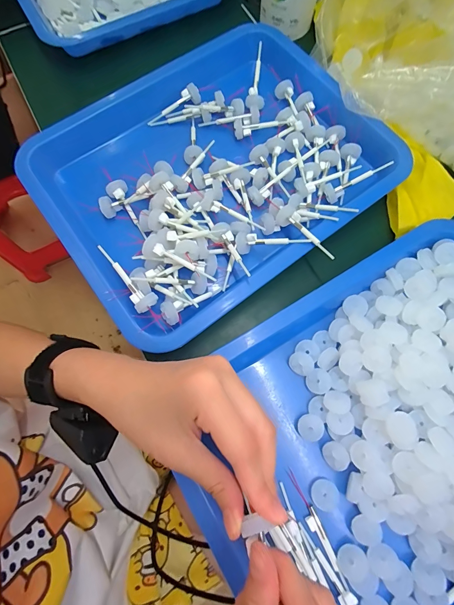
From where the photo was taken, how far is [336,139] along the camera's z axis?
32.9 centimetres

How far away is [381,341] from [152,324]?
18.8cm

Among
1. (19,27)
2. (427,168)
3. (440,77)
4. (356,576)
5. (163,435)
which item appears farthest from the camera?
(19,27)

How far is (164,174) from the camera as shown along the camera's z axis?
11.77 inches

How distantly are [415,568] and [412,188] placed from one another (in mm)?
320

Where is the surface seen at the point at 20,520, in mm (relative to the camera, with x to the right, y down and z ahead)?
(-186, 196, 289)

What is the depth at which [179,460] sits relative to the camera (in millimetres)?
183

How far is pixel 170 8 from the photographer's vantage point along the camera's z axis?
0.368 metres

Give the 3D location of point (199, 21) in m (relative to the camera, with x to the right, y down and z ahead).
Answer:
(-0.040, -0.404, 0.429)

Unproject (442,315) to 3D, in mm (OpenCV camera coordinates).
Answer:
(178, 11, 255)

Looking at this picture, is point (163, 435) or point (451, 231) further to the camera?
point (451, 231)

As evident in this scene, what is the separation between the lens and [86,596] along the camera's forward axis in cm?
32.3

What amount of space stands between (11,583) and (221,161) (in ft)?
1.344

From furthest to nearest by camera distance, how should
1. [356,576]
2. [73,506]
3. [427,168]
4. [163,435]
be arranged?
[73,506] → [427,168] → [356,576] → [163,435]

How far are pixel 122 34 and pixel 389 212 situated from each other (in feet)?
1.272

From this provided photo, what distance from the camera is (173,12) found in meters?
0.377

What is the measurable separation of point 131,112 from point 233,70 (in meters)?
0.137

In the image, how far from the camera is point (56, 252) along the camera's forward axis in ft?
3.220

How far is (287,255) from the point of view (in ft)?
0.912

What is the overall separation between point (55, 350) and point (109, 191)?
0.164m

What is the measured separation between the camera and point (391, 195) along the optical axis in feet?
1.025

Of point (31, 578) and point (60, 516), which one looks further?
point (60, 516)

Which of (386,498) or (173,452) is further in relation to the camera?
(386,498)
